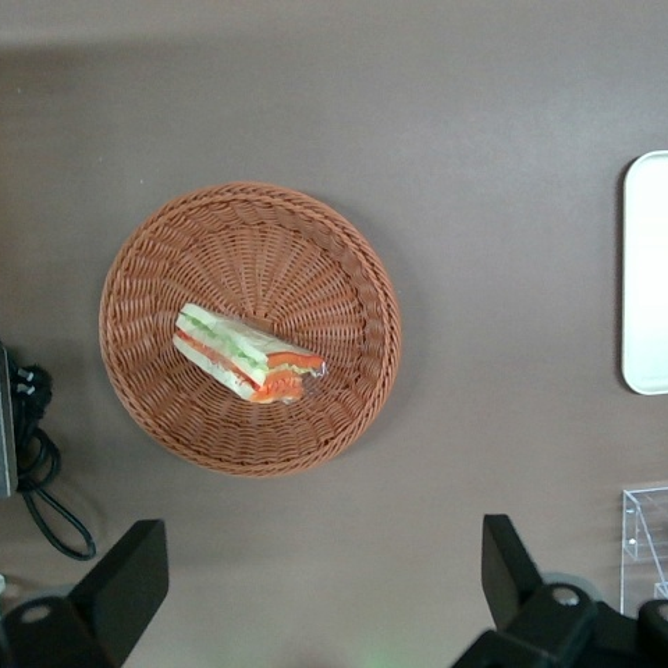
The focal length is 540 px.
[request] What's the grasp width for the sandwich, in inches?
[reply] 2.6 inches.
[request] Set the gripper width for the round reddish-brown wicker basket: how wide is it, in inches?
[reply] 11.7 inches.
